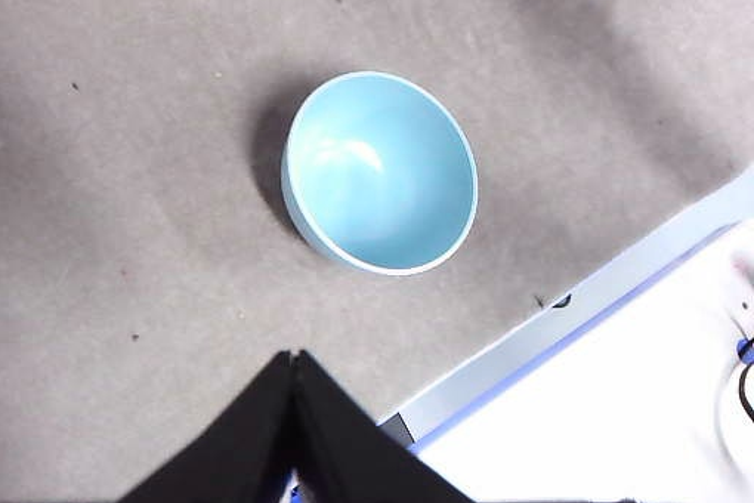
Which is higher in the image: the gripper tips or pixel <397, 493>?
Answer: The gripper tips are higher in the image.
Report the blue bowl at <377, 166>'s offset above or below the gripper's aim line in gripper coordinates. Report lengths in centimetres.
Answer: Move the gripper 3.6 cm down.
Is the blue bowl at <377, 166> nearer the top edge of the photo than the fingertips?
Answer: Yes.
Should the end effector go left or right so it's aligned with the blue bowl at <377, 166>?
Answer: My answer: right.
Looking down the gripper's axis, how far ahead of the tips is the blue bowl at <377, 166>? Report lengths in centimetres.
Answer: 31.3 cm in the pointing direction.
